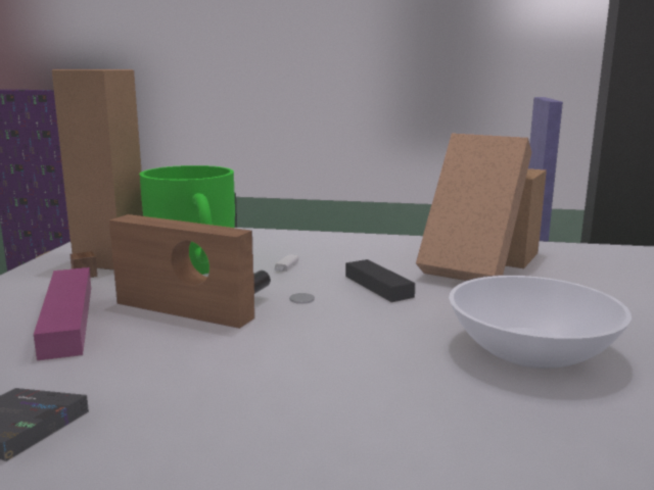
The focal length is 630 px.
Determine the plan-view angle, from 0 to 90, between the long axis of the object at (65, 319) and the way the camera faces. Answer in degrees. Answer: Approximately 18°.
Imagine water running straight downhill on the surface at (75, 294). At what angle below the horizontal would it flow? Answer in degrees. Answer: Approximately 0°.
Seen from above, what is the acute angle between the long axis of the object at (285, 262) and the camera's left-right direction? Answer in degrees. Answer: Approximately 71°.
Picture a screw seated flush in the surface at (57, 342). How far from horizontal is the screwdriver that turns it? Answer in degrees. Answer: Approximately 0°.
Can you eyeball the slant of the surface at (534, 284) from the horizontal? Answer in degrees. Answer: Approximately 66°.
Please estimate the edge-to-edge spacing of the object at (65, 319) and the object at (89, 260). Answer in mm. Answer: Approximately 27mm.
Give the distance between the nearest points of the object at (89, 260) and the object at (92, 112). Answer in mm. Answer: Approximately 7mm.
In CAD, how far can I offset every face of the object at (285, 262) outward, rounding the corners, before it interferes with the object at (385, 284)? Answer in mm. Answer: Approximately 57mm.
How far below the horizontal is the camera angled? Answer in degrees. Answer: Approximately 16°.
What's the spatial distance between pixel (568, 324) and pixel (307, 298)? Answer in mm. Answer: Approximately 204mm.
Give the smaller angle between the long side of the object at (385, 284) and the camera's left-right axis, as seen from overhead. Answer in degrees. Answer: Approximately 62°.
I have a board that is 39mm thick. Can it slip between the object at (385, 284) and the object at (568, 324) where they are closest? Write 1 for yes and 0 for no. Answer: 1
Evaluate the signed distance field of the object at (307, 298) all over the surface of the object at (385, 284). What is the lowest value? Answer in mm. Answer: Approximately 51mm.
